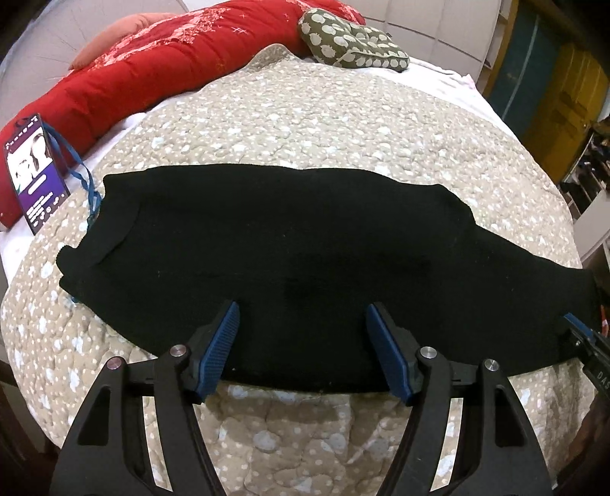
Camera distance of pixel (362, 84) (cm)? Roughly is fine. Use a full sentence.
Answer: Relative to the camera, pixel (362, 84) sits at a depth of 36cm.
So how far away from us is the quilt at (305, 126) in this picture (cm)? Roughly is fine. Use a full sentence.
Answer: The camera sees the quilt at (305, 126) at a depth of 25cm.
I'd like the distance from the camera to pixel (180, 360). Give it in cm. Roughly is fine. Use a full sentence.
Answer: The distance from the camera to pixel (180, 360) comes out to 7cm.
